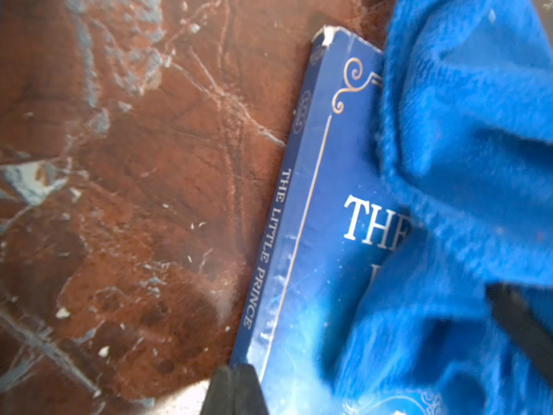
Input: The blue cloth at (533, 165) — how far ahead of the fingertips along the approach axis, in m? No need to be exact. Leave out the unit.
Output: 0.03
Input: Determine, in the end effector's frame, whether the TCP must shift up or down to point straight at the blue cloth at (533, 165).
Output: up
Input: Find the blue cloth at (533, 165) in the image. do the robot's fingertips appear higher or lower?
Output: lower
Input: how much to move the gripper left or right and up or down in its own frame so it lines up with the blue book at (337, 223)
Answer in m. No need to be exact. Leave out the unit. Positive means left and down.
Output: (-0.03, -0.03)
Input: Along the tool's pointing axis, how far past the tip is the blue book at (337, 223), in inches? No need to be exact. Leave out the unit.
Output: 1
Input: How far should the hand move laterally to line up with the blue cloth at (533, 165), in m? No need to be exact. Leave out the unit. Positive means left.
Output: -0.10
